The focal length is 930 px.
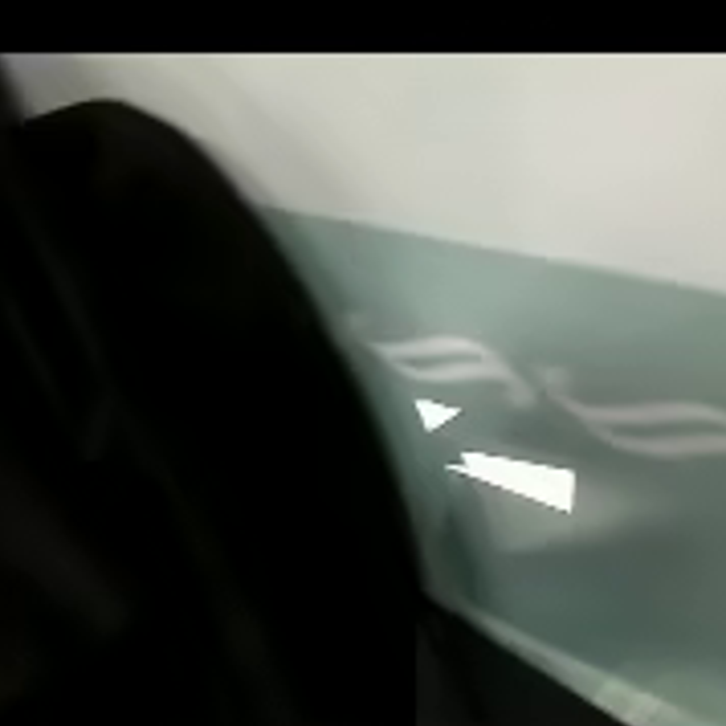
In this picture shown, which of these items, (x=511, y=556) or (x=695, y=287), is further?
(x=511, y=556)

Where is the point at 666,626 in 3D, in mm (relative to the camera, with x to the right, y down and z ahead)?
(47, 41, 146)

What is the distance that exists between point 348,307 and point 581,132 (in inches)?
2.26

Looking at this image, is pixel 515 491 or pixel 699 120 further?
pixel 515 491

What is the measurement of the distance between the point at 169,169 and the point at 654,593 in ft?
0.38

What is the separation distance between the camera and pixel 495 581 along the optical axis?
0.17m

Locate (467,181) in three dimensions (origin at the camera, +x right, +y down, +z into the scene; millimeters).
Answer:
(15, -26, 137)

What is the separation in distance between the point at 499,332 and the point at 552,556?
4.0 centimetres

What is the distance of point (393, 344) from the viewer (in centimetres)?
16.3

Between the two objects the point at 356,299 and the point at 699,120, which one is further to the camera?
the point at 356,299

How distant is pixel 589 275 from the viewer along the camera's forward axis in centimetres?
13.1

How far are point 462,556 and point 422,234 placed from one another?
0.06 m

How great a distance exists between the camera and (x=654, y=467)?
0.446ft

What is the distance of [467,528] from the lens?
16.9 cm

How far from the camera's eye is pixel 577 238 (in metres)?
0.13

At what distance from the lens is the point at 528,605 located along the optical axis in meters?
0.17

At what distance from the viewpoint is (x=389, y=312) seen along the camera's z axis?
0.525 feet

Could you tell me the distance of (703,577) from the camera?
13.8cm

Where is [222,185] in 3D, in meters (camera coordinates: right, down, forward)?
(-0.026, -0.033, 0.176)

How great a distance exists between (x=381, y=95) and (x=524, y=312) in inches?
1.50

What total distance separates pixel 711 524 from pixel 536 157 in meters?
0.06
